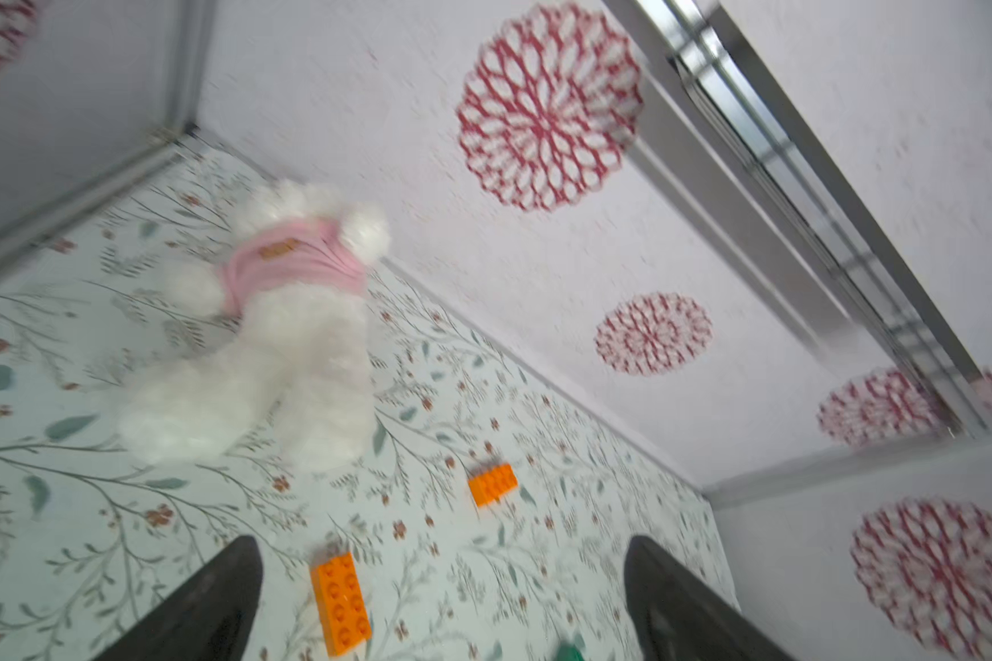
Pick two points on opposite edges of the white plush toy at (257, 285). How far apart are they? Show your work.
True size ~ 23.0 cm
Endpoints: (246, 431), (266, 186)
Apparent size = sqrt((266 - 246)**2 + (431 - 186)**2) = 246 px
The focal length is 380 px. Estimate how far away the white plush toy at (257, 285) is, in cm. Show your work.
Depth = focal length * true size / apparent size = 380 * 23.0 / 246 = 35.5 cm
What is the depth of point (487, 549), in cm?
44.3
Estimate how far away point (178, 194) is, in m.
0.43
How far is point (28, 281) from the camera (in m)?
0.31
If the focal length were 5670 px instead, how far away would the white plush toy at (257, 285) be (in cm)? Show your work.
Depth = focal length * true size / apparent size = 5670 * 23.0 / 246 = 530.1 cm
